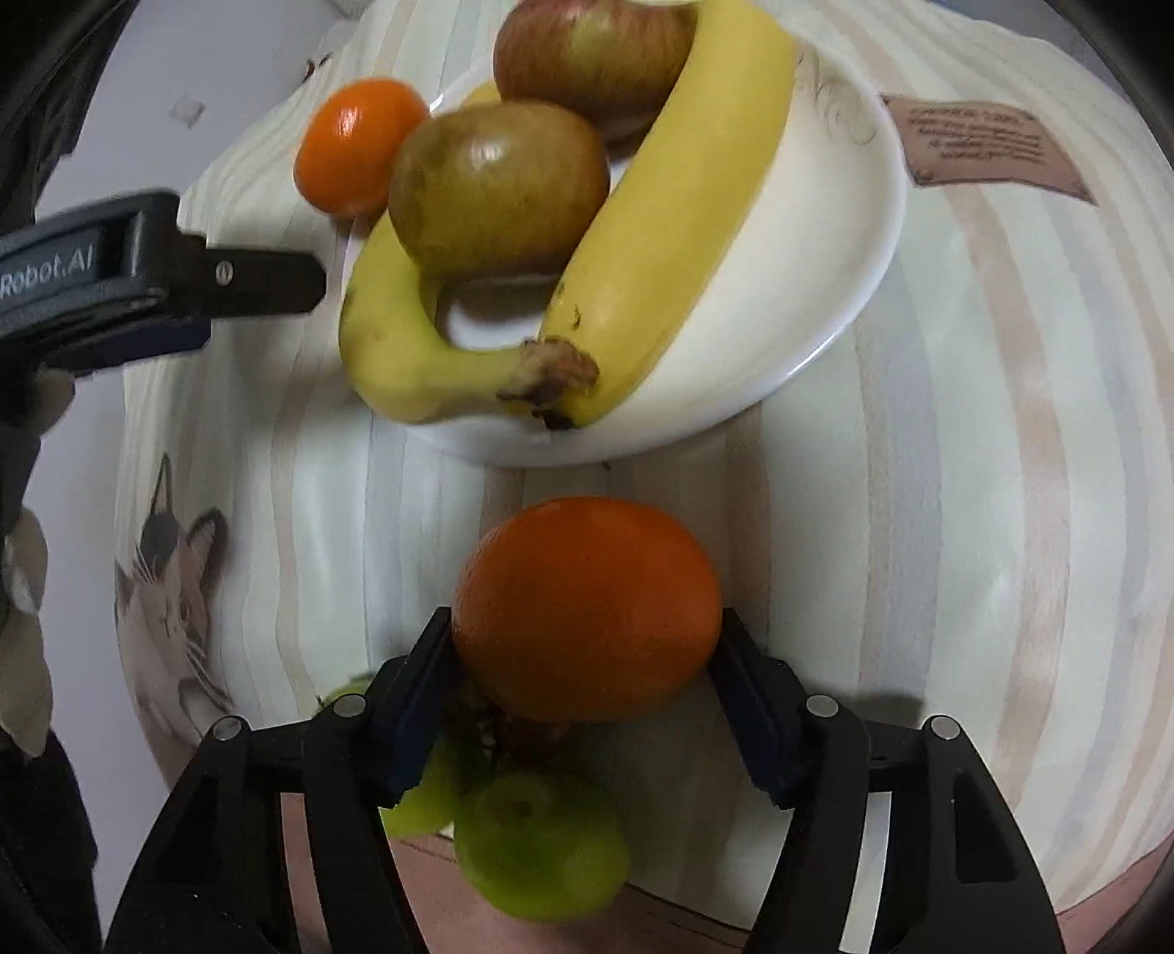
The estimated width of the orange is 0.058m.
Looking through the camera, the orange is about 0.082m away.
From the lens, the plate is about 0.086m away.
